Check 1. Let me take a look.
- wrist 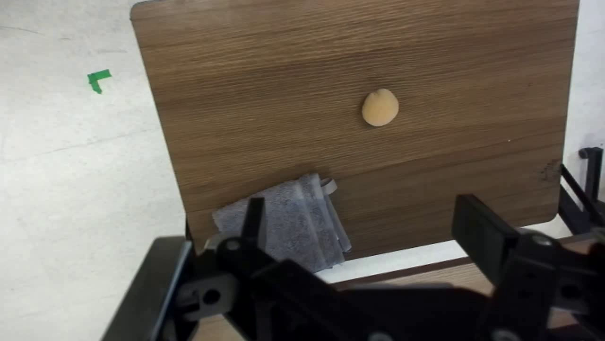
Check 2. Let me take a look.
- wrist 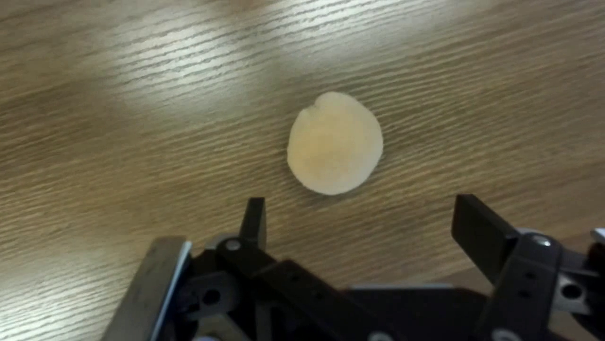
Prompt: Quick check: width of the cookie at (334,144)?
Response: About 5.5 centimeters

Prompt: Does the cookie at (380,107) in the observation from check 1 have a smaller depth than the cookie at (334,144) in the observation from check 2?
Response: Nope

